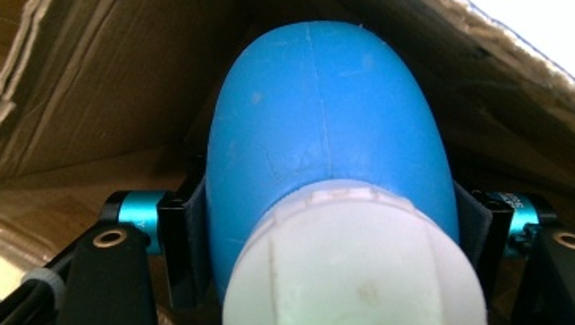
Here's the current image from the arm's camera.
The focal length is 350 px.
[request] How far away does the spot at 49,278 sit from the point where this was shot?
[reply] Somewhere near 6.5 cm.
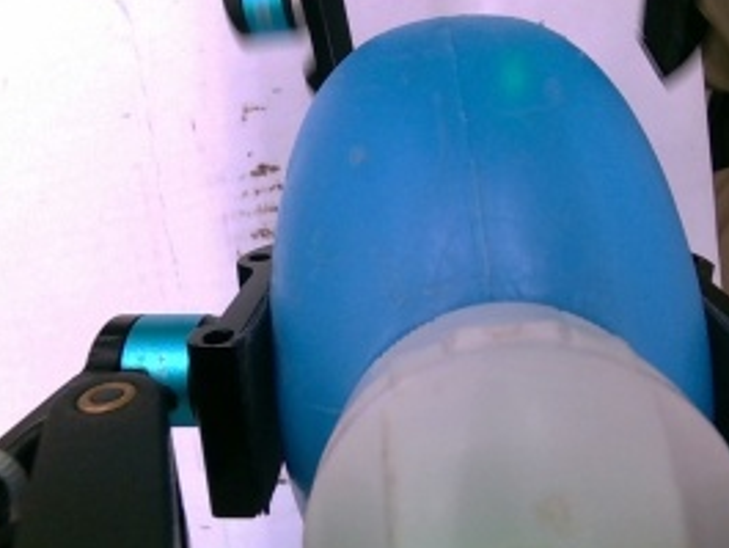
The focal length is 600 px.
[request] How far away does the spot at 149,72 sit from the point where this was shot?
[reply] Somewhere near 34.5 cm.
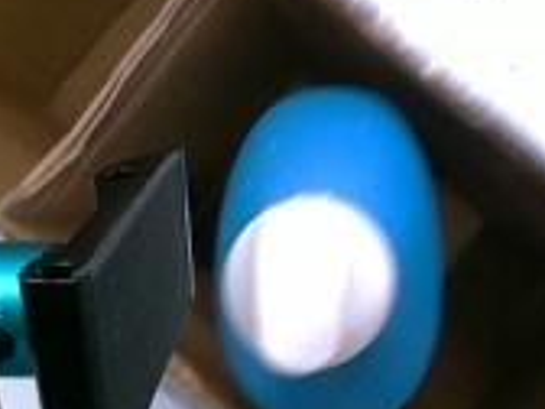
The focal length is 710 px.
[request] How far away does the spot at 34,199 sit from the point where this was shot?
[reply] Somewhere near 18.5 cm.
